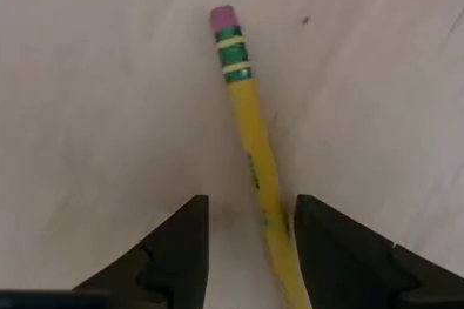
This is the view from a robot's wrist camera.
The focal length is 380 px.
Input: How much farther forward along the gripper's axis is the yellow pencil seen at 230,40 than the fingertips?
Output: About 0.6 centimeters along the axis.
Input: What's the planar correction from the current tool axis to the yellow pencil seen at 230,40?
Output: Move the gripper 0.4 centimeters to the left and 4.7 centimeters up.
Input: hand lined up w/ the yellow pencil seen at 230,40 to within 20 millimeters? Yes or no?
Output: No.
